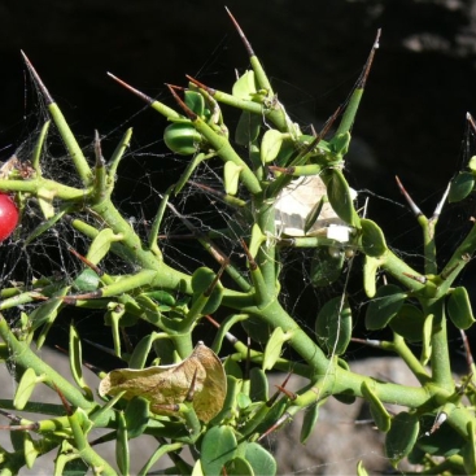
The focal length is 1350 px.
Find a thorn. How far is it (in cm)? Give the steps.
Location: (368, 62)
Edges: (359, 88), (380, 29)
Size in the image = √((380 - 359)² + (88 - 29)²) = 63 px
Physical size ≈ 1.3 cm
Depth = focal length · physical size / size in the image = 1350 · 1.3 / 63 = 27.9 cm
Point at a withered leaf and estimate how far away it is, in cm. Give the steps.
Location: (174, 384)
Edges: (100, 385), (226, 383)
Size in the image = √((226 - 100)² + (385 - 383)²) = 126 px
Physical size ≈ 2.7 cm
Depth = focal length · physical size / size in the image = 1350 · 2.7 / 126 = 28.9 cm
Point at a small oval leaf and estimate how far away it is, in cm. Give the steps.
Location: (335, 326)
Edges: (333, 354), (337, 296)
Size in the image = √((337 - 333)² + (354 - 296)²) = 58 px
Physical size ≈ 1.3 cm
Depth = focal length · physical size / size in the image = 1350 · 1.3 / 58 = 30.3 cm
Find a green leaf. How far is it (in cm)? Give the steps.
Location: (77, 358)
Edges: (70, 326), (82, 388)
Size in the image = √((82 - 70)² + (388 - 326)²) = 63 px
Physical size ≈ 1.4 cm
Depth = focal length · physical size / size in the image = 1350 · 1.4 / 63 = 30.0 cm
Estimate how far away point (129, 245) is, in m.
0.280
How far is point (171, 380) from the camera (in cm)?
29.2
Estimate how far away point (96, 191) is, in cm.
26.9
